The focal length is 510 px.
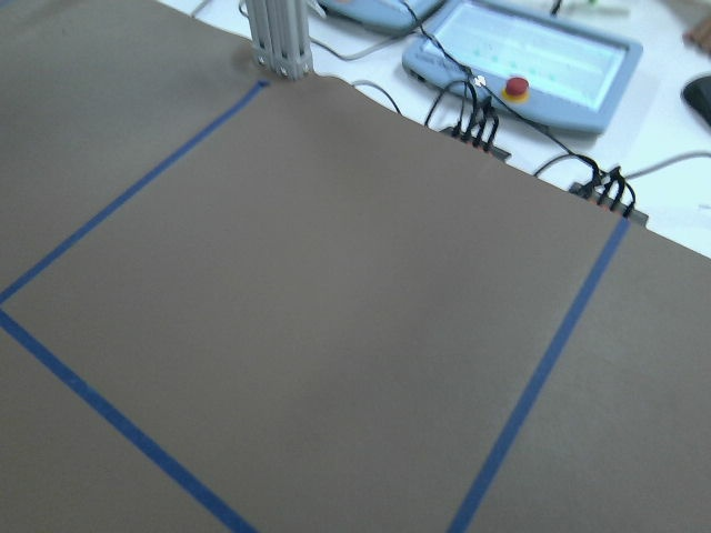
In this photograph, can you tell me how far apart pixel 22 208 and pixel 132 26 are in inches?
11.85

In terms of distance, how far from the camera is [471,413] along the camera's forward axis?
1.235ft

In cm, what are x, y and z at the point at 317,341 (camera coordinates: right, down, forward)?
(-3.2, 6.1, 40.8)

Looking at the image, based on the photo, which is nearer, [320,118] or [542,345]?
[542,345]

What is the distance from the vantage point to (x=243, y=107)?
563 millimetres

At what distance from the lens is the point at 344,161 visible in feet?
1.699

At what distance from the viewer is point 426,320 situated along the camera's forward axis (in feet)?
1.375

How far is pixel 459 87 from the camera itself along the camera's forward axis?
70.6cm

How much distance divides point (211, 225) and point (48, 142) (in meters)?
0.216

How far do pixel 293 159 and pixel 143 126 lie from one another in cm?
17.0

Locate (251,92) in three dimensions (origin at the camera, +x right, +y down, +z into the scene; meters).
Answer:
(-0.118, -0.193, 0.576)

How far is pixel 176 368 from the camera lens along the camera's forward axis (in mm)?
394

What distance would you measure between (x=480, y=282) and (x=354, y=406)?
153 mm

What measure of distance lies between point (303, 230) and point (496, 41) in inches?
19.26

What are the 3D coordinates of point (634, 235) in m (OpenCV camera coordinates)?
(0.254, -0.026, 0.468)

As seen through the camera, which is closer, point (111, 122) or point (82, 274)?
point (82, 274)

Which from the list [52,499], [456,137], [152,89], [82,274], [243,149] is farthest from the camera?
[456,137]

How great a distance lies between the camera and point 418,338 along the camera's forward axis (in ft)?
1.345

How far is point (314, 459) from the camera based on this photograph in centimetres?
35.8

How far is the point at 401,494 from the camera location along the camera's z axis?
1.132ft

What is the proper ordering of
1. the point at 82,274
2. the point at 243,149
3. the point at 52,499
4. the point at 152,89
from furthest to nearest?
the point at 152,89
the point at 243,149
the point at 82,274
the point at 52,499

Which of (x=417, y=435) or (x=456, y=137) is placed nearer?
(x=417, y=435)

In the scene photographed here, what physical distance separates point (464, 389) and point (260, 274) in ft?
0.635
